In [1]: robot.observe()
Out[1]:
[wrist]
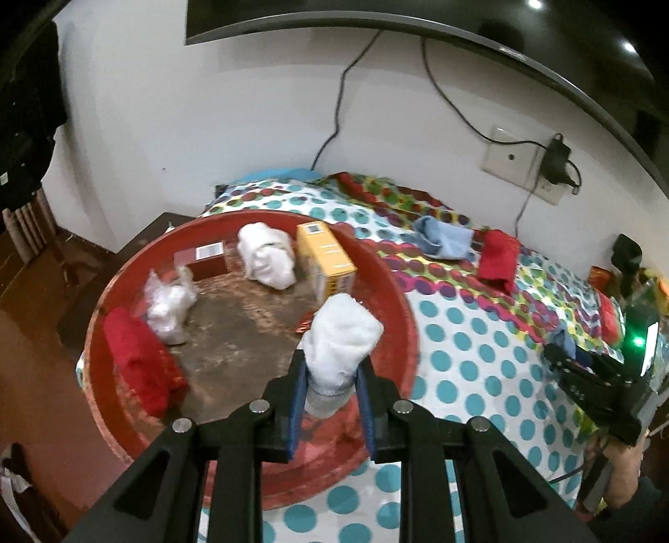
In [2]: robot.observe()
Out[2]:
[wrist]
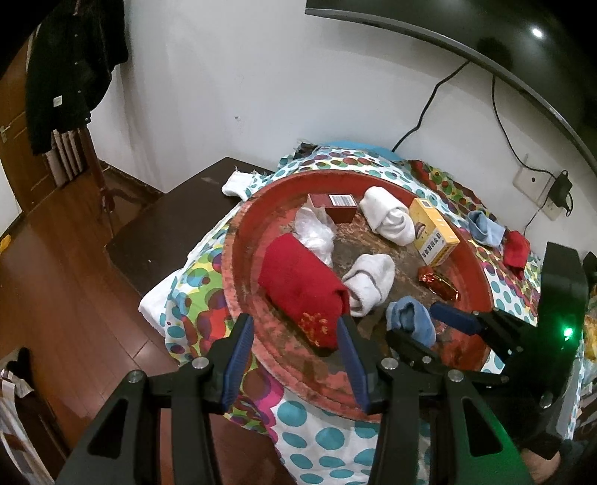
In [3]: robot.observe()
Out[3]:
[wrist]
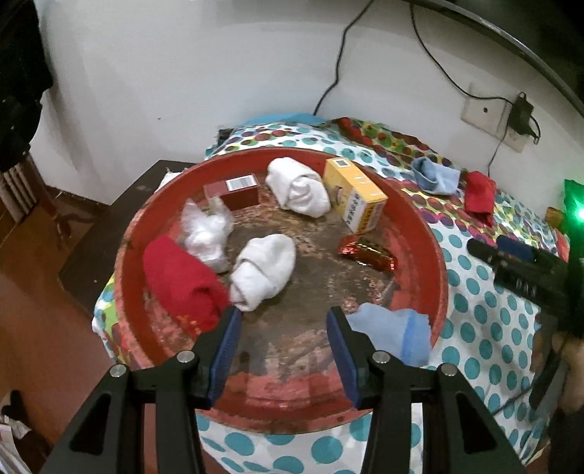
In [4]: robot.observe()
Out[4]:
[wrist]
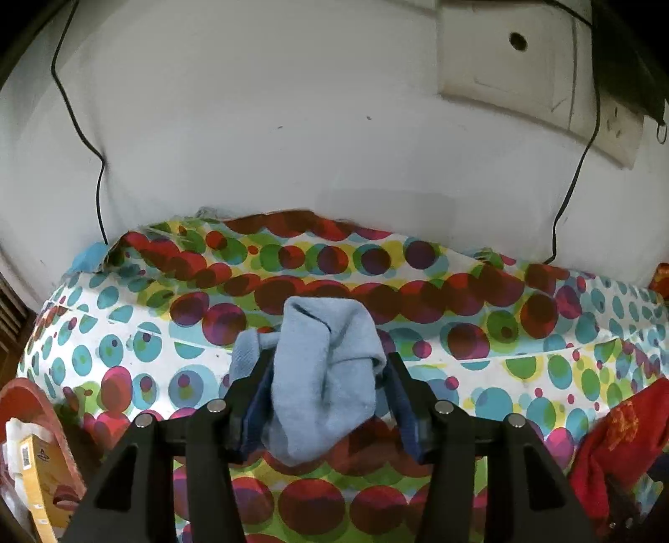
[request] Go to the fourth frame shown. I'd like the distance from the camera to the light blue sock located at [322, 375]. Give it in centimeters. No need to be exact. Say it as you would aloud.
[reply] Nine centimetres
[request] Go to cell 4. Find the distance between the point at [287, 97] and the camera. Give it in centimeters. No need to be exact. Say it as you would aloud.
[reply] Eleven centimetres
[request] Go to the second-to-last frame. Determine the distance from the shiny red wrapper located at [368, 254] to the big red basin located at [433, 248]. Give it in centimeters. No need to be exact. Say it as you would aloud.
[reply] Seven centimetres
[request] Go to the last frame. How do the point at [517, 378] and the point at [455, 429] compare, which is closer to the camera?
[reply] The point at [455, 429]
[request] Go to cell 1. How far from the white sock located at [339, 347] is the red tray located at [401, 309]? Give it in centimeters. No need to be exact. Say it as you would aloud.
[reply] Fourteen centimetres
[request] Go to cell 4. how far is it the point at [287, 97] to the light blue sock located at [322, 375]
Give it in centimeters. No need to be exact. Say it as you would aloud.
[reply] Fourteen centimetres
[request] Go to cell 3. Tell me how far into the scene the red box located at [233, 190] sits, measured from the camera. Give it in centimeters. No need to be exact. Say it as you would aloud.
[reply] Twenty-seven centimetres
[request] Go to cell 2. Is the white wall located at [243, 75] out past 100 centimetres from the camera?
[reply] No
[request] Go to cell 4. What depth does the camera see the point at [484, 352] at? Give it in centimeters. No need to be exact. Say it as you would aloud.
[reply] Thirteen centimetres
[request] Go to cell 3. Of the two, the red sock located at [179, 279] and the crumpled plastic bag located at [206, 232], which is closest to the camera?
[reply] The red sock
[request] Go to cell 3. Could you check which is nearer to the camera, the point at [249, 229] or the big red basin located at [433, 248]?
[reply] The big red basin located at [433, 248]
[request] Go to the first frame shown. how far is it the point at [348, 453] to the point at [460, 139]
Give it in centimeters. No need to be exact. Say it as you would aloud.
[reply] Forty-four centimetres
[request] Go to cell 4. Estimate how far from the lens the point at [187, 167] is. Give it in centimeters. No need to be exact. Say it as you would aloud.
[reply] Fifteen centimetres
